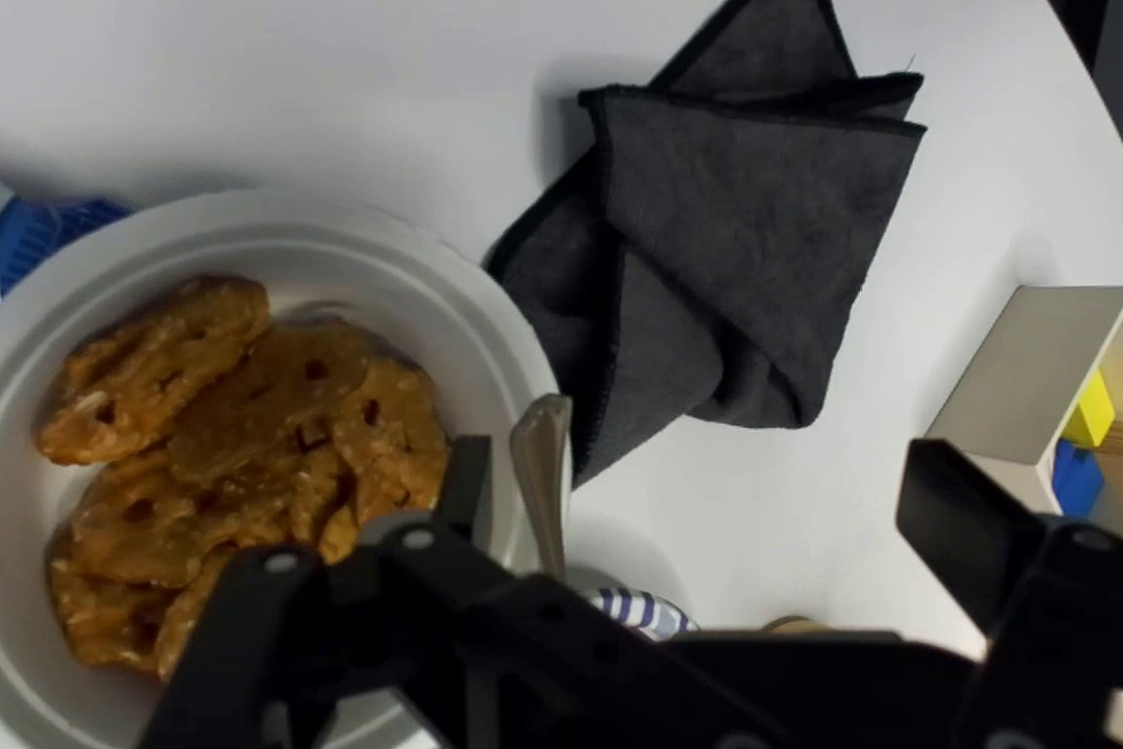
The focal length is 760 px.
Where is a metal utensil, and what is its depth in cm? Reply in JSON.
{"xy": [541, 430], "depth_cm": 18.9}
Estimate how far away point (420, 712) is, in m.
0.111
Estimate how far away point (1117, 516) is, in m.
0.462
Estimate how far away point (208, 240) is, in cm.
17.2
